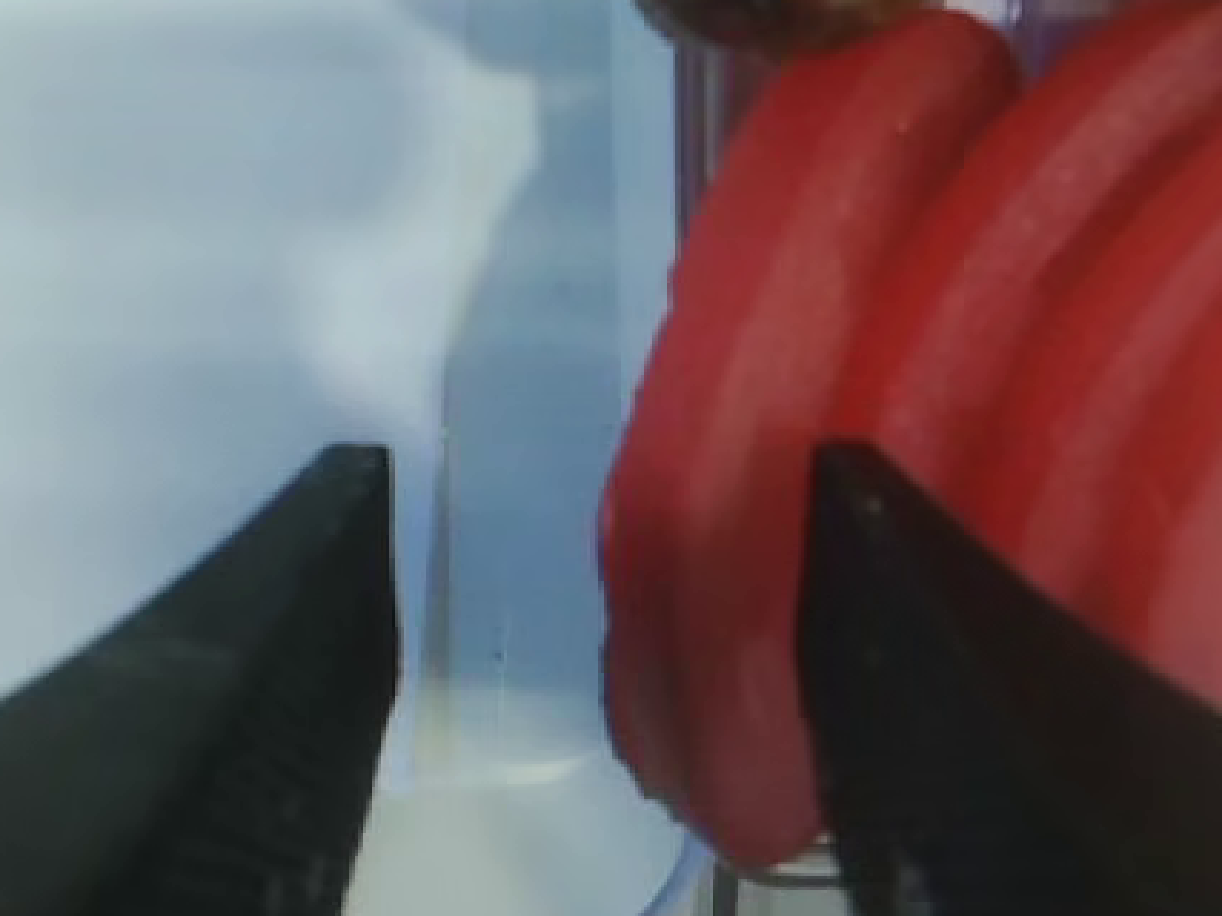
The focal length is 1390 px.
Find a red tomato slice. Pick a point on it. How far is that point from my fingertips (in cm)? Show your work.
Where the fingertips would meet: pixel (600, 550), depth ≈ 12.2 cm
Red tomato slice: pixel (857, 135), depth ≈ 11.1 cm
Ahead = object depth − fingertip depth = 11.1 − 12.2 = -1.1 cm
Right of the fingertips ≈ 2.0 cm
Down from the fingertips ≈ -3.5 cm
Distance = √(ahead² + right² + down²) = √((-1.1)² + 2.0² + (-3.5)²) = 4.2 cm
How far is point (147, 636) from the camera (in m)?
0.084
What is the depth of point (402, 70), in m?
0.164
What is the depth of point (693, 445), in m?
0.108
